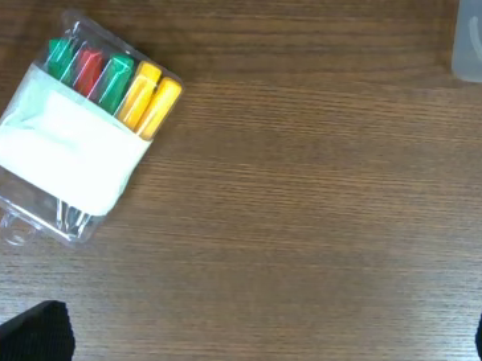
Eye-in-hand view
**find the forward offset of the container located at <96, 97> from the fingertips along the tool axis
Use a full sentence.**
The remaining forward travel before the fingers are even with the container located at <96, 97> is 14.3cm.

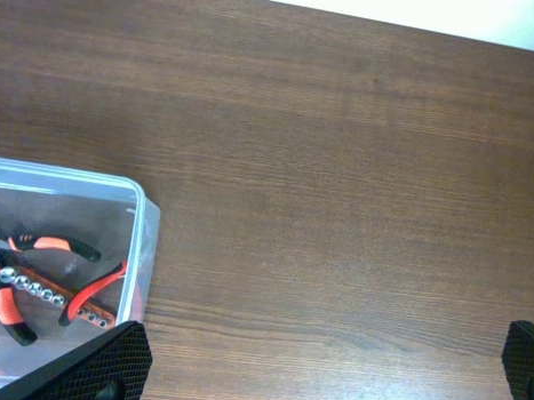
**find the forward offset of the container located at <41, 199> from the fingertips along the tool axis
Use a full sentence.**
The remaining forward travel before the fingers are even with the container located at <41, 199> is 30.0cm.

